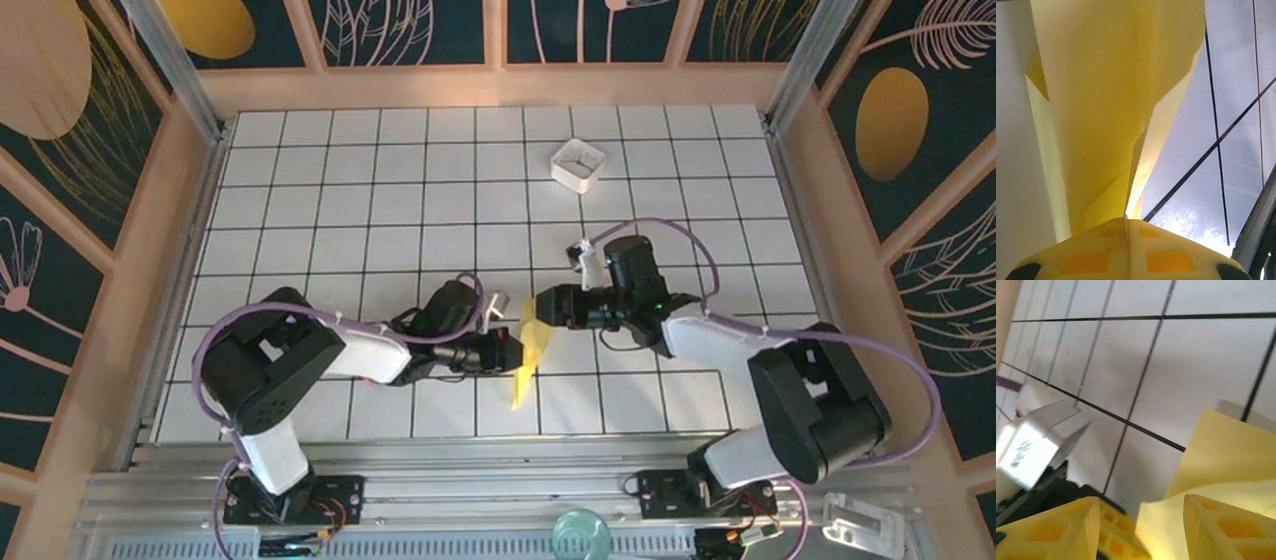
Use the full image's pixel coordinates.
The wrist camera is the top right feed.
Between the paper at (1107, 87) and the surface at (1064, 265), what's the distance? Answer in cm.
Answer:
6.1 centimeters
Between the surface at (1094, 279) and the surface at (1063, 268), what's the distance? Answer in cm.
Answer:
0.9 centimeters
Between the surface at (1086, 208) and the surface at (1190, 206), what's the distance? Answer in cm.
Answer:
8.5 centimeters
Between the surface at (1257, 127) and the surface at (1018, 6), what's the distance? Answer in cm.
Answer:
24.3 centimeters
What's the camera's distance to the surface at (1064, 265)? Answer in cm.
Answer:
6.5 centimeters
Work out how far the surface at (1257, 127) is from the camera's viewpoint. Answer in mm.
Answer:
268 millimeters
